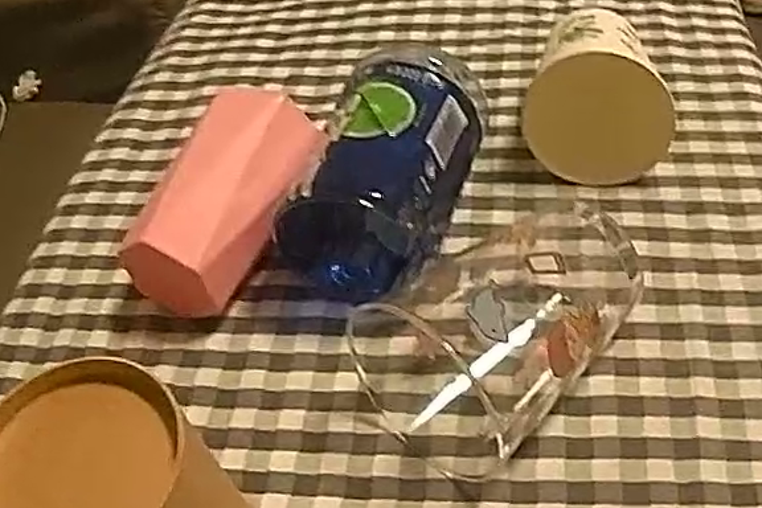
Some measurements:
**Question:** Does nudging the blue bottle at pixel (373, 208) toward the left edge of the picture mean closing in on the brown paper cup at pixel (86, 453) sideways?
A: yes B: no
**Answer:** A

**Question:** If the photo is flipped horizontally, on which side of the brown paper cup at pixel (86, 453) would the blue bottle at pixel (373, 208) appear: left or right?
A: right B: left
**Answer:** B

**Question:** With a gradient filter shading the upper part of the frame, which of the brown paper cup at pixel (86, 453) or the blue bottle at pixel (373, 208) receives heavier shading?
A: the brown paper cup B: the blue bottle
**Answer:** B

